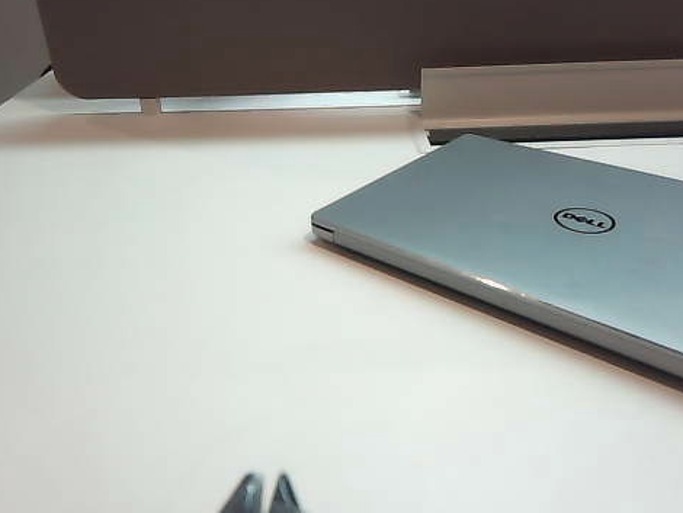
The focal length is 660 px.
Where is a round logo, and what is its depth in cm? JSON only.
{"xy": [583, 220], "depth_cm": 46.8}
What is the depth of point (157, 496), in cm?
29.6
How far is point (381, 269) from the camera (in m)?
0.458
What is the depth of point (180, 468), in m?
0.309
